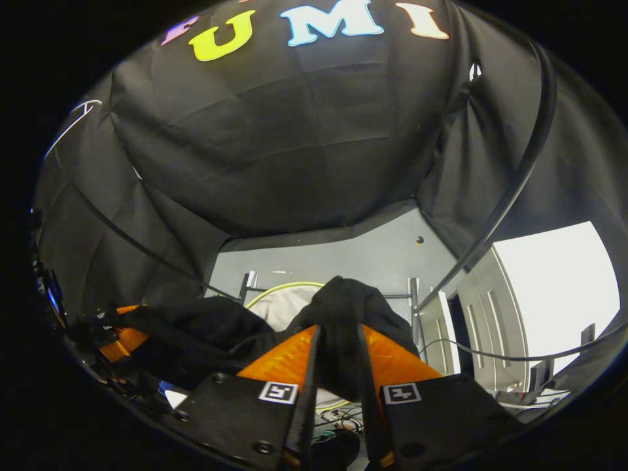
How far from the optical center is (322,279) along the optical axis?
2.999 ft

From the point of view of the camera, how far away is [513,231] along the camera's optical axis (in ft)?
1.833

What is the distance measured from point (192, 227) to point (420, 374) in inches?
42.85

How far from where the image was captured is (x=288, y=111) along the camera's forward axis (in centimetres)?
61.2

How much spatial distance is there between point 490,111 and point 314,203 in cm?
88.3

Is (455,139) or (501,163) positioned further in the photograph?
(455,139)

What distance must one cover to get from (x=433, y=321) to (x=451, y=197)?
642mm

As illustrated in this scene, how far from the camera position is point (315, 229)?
106.8cm

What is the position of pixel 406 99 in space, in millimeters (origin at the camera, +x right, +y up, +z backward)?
(313, 571, -554)

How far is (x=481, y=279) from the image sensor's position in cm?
33.3

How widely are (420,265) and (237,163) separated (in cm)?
92.6

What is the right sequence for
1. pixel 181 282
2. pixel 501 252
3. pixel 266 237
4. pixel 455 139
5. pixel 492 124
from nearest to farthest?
pixel 501 252 < pixel 492 124 < pixel 455 139 < pixel 181 282 < pixel 266 237

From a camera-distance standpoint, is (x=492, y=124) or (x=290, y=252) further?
(x=290, y=252)

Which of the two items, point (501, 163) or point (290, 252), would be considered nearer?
point (501, 163)

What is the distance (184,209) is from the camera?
34.34 inches

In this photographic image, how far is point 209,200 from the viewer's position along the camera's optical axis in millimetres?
873

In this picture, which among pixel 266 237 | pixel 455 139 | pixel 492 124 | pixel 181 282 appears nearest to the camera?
pixel 492 124

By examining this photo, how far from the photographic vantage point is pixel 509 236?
0.588m

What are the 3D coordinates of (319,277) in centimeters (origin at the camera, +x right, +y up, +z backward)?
(2.3, -21.1, -92.4)

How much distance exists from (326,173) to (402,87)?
0.499 meters

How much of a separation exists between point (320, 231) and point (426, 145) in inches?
27.42

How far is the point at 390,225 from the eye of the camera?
1.002m

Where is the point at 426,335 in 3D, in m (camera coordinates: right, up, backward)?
(0.384, -0.404, -0.582)
